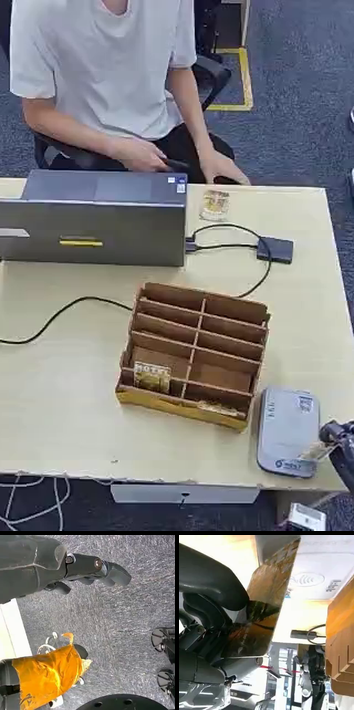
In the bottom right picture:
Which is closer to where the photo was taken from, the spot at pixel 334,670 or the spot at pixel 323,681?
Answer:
the spot at pixel 334,670
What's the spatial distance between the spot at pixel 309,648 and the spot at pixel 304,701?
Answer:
approximately 0.60 m
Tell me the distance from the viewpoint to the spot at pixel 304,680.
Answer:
approximately 1.85 m
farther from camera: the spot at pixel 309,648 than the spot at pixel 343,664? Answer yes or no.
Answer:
yes
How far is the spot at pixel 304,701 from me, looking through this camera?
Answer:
approximately 1.77 m
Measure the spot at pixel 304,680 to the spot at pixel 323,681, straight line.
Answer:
approximately 0.26 m
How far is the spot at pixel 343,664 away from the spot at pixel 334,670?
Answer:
approximately 0.03 m
